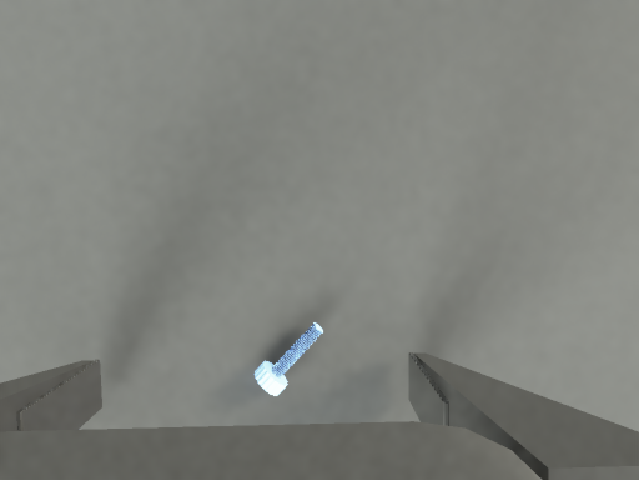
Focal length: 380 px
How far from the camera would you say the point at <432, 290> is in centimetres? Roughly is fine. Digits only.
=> 12
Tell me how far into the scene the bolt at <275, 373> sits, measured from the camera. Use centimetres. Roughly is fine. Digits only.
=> 11
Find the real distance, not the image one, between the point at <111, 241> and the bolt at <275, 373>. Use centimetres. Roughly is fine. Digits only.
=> 6
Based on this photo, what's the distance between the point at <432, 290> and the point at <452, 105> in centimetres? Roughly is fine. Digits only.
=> 6
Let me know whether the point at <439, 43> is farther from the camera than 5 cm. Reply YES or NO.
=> YES
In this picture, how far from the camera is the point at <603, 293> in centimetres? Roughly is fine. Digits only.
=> 12
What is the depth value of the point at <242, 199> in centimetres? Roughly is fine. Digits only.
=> 11
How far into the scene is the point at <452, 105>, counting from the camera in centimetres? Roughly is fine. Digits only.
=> 11
